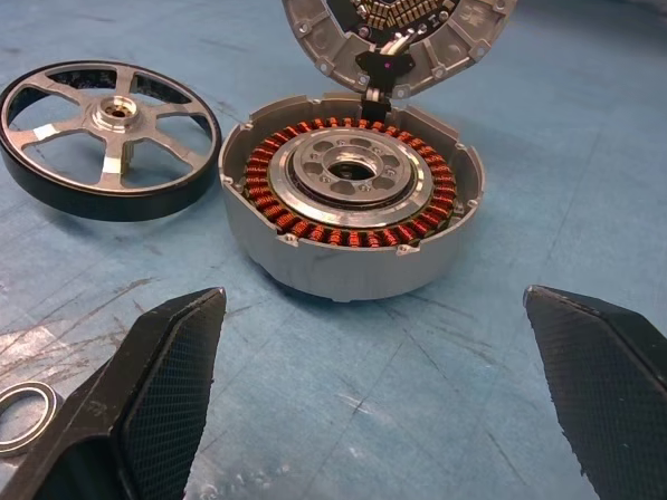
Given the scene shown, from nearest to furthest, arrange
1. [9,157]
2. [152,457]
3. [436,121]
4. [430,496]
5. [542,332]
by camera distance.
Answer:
[152,457] < [542,332] < [430,496] < [9,157] < [436,121]

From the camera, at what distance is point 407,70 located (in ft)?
0.65

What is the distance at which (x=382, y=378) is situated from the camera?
0.15m

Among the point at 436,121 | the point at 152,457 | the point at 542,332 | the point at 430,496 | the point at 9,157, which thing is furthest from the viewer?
the point at 436,121

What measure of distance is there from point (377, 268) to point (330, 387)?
0.140ft

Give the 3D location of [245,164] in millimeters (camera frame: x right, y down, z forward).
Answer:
(-37, -36, 186)

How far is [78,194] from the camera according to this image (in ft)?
0.51

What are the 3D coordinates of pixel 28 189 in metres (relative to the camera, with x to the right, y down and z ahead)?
(-0.113, -0.023, 0.160)

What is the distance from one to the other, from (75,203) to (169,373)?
0.387 feet

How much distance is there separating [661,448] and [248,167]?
0.15 m

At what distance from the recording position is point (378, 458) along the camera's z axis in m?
0.13

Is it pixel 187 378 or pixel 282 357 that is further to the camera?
pixel 282 357

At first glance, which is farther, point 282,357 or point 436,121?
point 436,121

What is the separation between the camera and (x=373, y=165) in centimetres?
18.3

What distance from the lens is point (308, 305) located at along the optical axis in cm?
16.8

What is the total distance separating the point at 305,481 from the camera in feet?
0.41

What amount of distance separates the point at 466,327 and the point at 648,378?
0.337 ft

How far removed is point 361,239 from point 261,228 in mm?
35

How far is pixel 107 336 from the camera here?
148 mm

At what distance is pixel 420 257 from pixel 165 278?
96 mm

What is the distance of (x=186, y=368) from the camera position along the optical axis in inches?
3.07

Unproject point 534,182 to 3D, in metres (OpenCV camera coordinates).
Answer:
(0.106, -0.036, 0.234)

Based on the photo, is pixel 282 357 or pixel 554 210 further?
pixel 554 210
